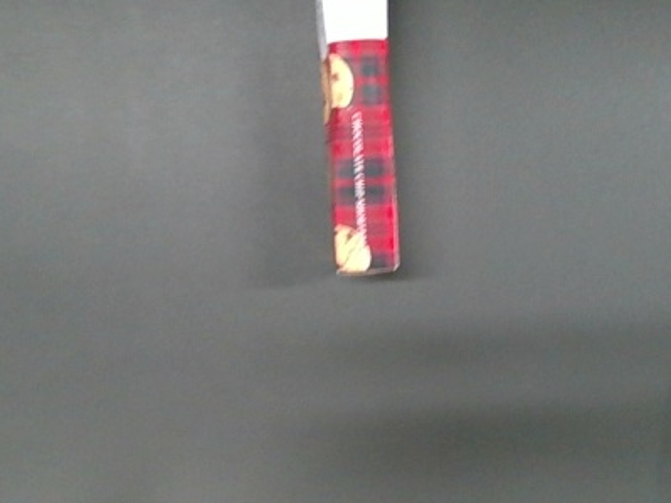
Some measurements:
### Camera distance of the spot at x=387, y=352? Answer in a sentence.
Along the camera's viewing axis, the spot at x=387, y=352 is 535 mm out.

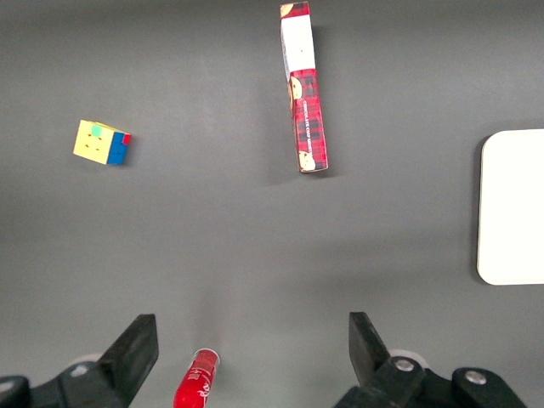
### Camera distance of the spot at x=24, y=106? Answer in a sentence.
Along the camera's viewing axis, the spot at x=24, y=106 is 569 mm out.

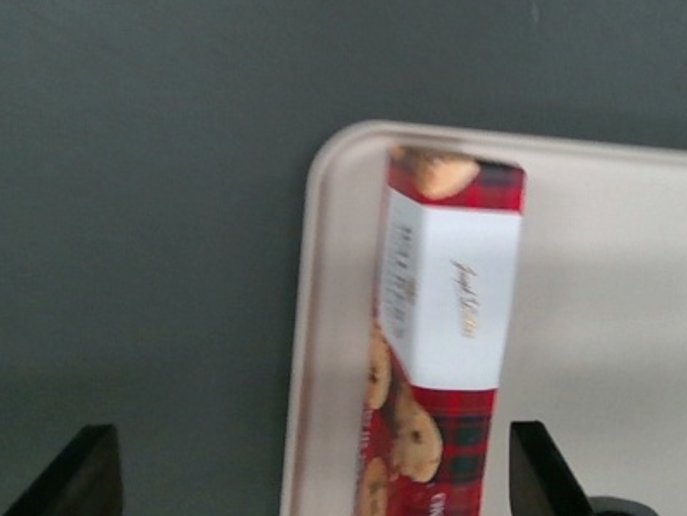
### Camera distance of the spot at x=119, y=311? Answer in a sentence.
Along the camera's viewing axis, the spot at x=119, y=311 is 311 mm out.

